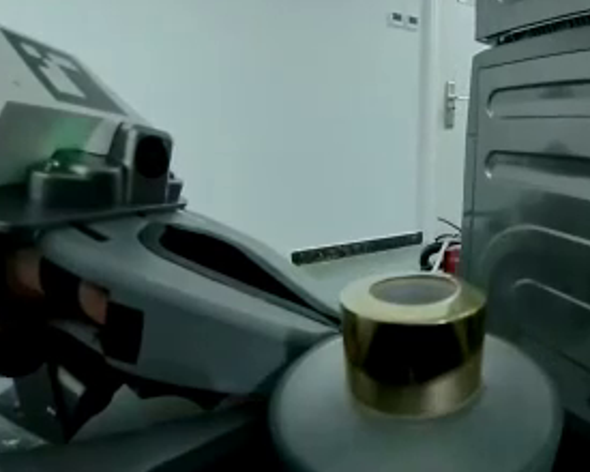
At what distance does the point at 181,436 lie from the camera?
8.9cm

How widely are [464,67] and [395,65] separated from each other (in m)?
0.54

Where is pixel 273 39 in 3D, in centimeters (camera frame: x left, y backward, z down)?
(17.1, -167.5, -103.9)

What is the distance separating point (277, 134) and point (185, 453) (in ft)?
6.01

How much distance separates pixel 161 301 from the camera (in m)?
0.09

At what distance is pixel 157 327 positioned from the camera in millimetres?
94

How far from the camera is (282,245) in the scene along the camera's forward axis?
1.95 m

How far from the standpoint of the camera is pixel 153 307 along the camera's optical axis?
0.304ft

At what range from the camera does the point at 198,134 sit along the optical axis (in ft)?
5.69

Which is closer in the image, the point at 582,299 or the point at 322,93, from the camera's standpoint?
the point at 582,299

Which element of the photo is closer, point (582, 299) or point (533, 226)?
point (582, 299)

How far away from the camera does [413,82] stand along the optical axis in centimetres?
186.0

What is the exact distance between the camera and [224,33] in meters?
1.63

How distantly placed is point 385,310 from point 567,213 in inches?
14.50

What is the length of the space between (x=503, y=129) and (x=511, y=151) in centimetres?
3.6

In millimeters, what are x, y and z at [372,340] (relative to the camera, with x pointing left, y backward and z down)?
(-17, -75, 25)

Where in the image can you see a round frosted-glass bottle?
(415, 460)

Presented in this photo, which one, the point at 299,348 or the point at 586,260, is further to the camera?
the point at 586,260
